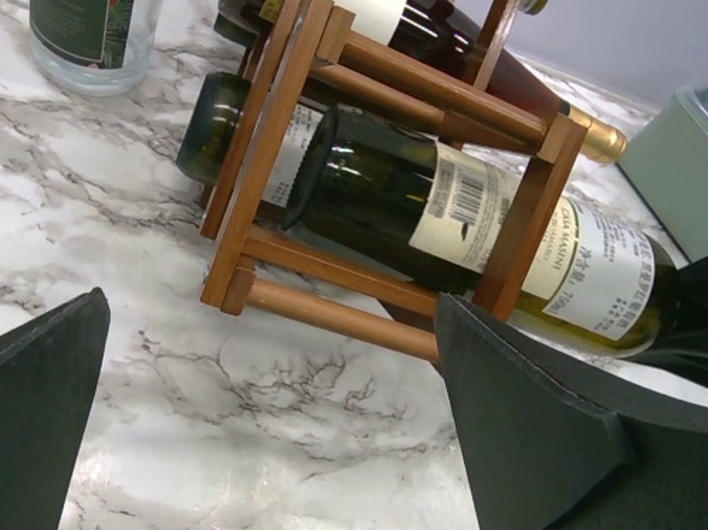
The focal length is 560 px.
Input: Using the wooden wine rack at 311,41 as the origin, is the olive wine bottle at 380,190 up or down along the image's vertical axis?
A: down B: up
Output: A: down
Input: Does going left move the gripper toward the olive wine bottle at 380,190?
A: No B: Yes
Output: A: No
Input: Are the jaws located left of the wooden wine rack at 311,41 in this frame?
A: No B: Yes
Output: B: Yes
